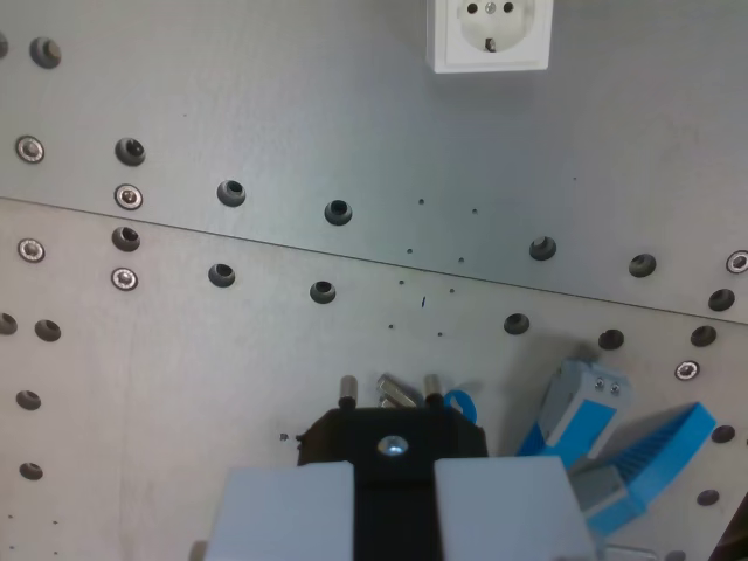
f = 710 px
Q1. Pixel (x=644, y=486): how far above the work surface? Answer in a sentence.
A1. Measured up from the work surface, pixel (x=644, y=486) is at 35 mm.

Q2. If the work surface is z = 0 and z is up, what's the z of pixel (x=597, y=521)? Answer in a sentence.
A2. Pixel (x=597, y=521) is 38 mm above the work surface.

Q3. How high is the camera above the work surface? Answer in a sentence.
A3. The camera is 437 mm above the work surface.

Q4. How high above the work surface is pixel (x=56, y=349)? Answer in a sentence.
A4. Measured up from the work surface, pixel (x=56, y=349) is at 0 mm.

